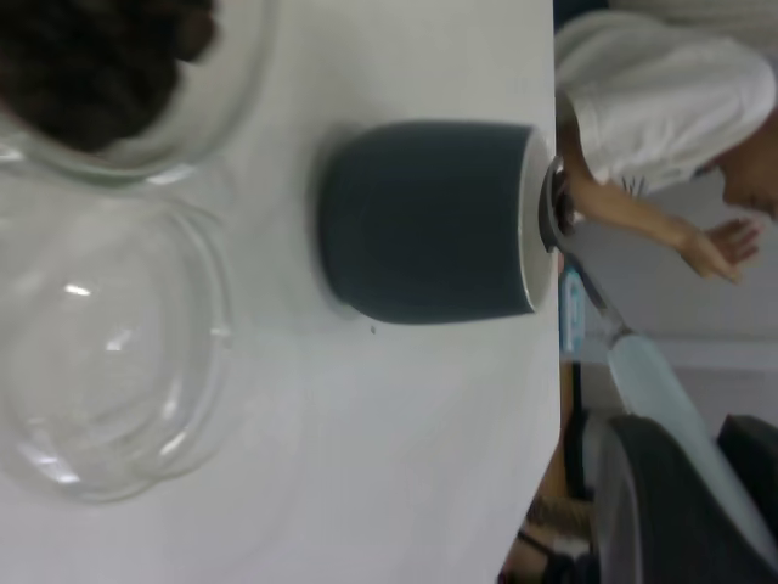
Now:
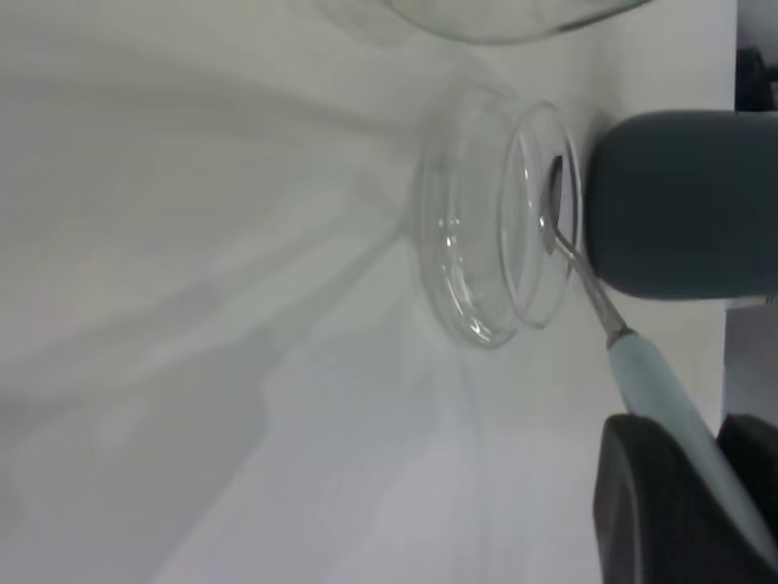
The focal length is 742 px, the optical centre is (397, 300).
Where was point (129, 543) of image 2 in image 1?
out of view
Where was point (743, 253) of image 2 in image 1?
[474, 284]
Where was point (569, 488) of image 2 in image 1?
[335, 531]
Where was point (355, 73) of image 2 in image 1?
out of view
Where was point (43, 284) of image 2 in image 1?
out of view
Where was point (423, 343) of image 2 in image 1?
[47, 511]
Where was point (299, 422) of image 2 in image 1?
out of view
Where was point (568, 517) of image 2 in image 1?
[337, 560]
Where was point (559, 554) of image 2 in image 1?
out of view
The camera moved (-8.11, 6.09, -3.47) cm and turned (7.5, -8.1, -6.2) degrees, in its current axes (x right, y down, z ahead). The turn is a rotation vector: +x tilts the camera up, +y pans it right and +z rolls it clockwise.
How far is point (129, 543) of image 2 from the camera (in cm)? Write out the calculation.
Match in image 1: out of view, so can't triangulate
Estimated depth ~ 14.4 cm
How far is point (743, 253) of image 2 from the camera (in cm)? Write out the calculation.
Match in image 1: (474, 284)
Lens distortion: small
With the camera's turn undone = (474, 284) rotated by (-7.5, 8.1, 6.2) degrees = (579, 397)
Shift in x = 579 - 743 = -164 px
Pixels from centre = 579 - 397 = 182 px
Depth = (focal length * move right - pixels from centre * move ahead) / shift = (742 * (-8.11) - 182 * (-3.47)) / (-164) = (-6017.62 - (-631.54)) / (-164) = -5386.08 / (-164) = 32.8 cm
